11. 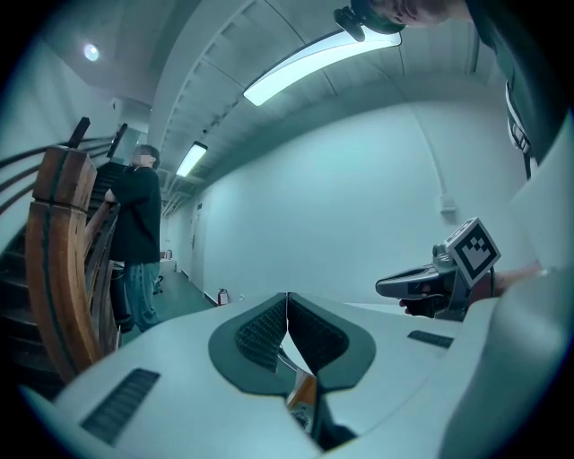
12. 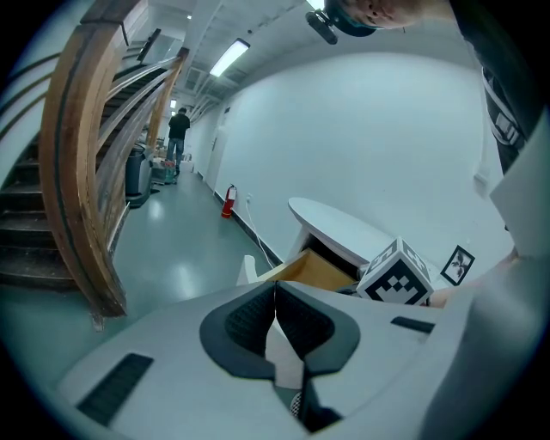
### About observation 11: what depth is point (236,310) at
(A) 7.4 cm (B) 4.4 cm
(A) 7.4 cm

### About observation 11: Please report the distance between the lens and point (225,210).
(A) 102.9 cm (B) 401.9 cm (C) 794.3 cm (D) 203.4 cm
(D) 203.4 cm

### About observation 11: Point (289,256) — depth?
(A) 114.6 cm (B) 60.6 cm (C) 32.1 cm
(A) 114.6 cm

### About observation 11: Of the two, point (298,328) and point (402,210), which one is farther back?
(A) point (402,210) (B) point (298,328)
(A) point (402,210)

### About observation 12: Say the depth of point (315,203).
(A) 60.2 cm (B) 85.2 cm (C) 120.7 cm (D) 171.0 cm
(A) 60.2 cm

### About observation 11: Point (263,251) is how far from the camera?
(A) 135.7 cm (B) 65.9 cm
(A) 135.7 cm

